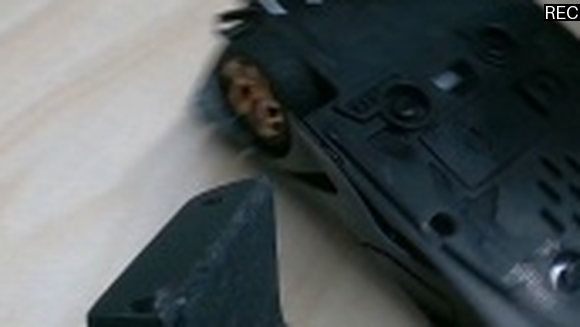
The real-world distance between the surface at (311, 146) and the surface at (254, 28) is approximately 2.9 cm.
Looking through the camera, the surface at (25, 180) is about 17.1 cm away.
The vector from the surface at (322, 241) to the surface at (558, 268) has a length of 6.4 cm.
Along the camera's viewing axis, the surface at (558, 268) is 10.9 cm out.
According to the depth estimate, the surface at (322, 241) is 16.2 cm from the camera.
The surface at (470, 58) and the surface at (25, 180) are 9.9 cm apart.
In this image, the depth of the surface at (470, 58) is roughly 13.3 cm.
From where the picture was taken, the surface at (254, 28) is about 14.6 cm away.
